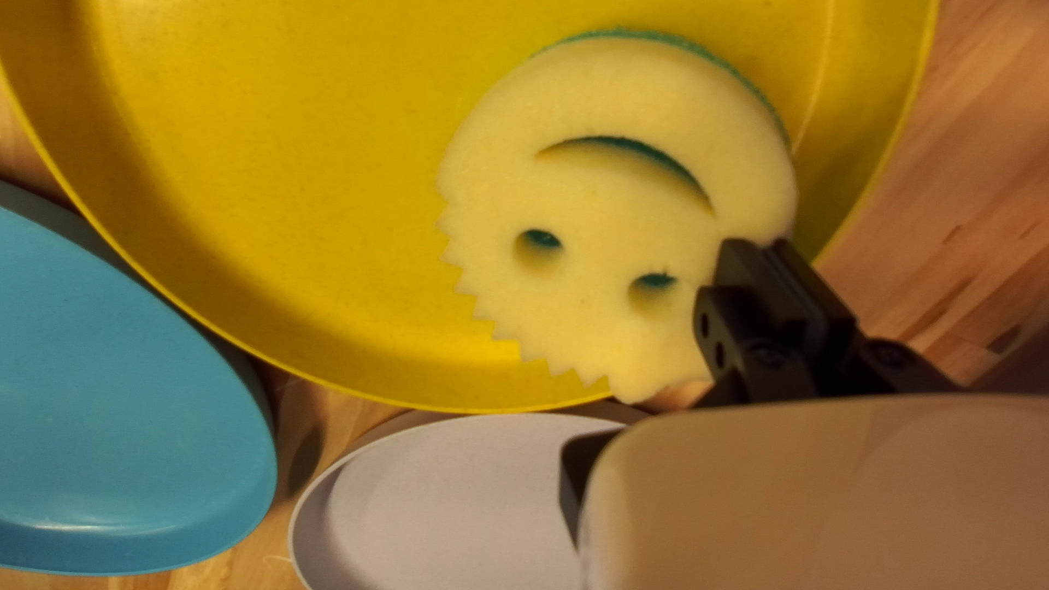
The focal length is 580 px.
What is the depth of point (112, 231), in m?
0.187
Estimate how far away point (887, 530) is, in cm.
6.3
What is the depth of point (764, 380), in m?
0.105
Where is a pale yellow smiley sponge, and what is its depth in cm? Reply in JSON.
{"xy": [590, 207], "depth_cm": 15.6}
